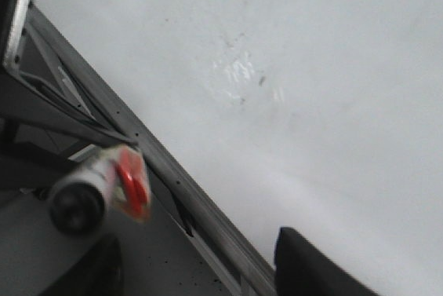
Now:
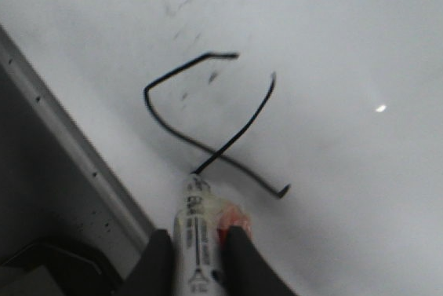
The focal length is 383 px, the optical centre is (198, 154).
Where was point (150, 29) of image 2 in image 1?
[216, 60]
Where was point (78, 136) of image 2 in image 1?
[164, 151]
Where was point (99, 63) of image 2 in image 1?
[180, 93]
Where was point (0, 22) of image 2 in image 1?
[112, 86]
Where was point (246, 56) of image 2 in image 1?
[283, 58]
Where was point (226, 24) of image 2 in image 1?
[268, 42]
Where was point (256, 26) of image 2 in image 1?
[288, 37]
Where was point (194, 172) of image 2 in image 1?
hidden
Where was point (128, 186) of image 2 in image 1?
[203, 181]
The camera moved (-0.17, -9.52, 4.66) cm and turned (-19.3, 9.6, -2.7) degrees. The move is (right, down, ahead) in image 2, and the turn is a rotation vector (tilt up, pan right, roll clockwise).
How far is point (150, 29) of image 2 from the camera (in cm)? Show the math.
In image 1: (216, 60)
Lens distortion: small
Corrected for the turn = (216, 60) rotated by (19.3, -9.6, 2.7) degrees = (157, -97)
Disparity in y = -97 − 29 = -126 px
Pixels from centre = -97 − 154 = -251 px
Depth = (focal length × move down − pixels from centre × move ahead) / disparity = (383 × (-9.52) − (-251) × 4.66) / (-126) = (-3646.16 − (-1169.66)) / (-126) = -2476.5 / (-126) = 19.7 cm
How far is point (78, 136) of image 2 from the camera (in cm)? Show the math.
In image 1: (164, 151)
Lens distortion: small
Corrected for the turn = (164, 151) rotated by (19.3, -9.6, 2.7) degrees = (96, 11)
Disparity in y = 11 − 136 = -125 px
Pixels from centre = 11 − 154 = -143 px
Depth = (focal length × move down − pixels from centre × move ahead) / disparity = (383 × (-9.52) − (-143) × 4.66) / (-125) = (-3646.16 − (-666.38)) / (-125) = -2979.78 / (-125) = 23.8 cm
